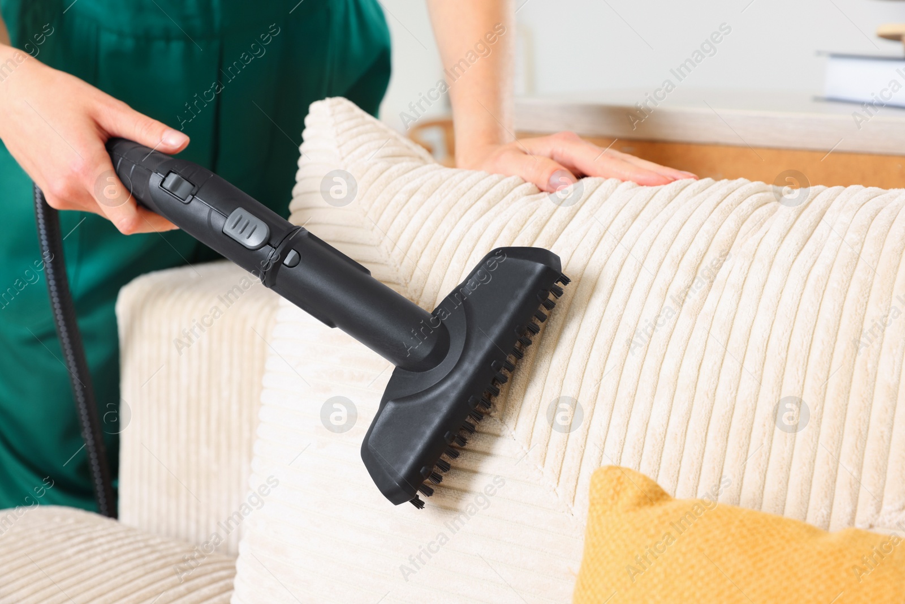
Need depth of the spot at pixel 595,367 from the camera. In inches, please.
The estimated depth of the spot at pixel 595,367 from the camera is 24.8 inches.

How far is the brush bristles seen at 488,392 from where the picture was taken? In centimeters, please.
The distance from the camera to the brush bristles seen at 488,392 is 63.2 centimeters.

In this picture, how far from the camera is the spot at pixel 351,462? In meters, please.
The spot at pixel 351,462 has a depth from the camera of 0.665 meters.

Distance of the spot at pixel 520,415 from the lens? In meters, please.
The spot at pixel 520,415 is at a depth of 0.638 meters.

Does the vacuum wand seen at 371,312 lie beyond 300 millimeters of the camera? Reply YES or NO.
YES

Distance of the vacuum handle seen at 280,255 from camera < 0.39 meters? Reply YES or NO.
NO

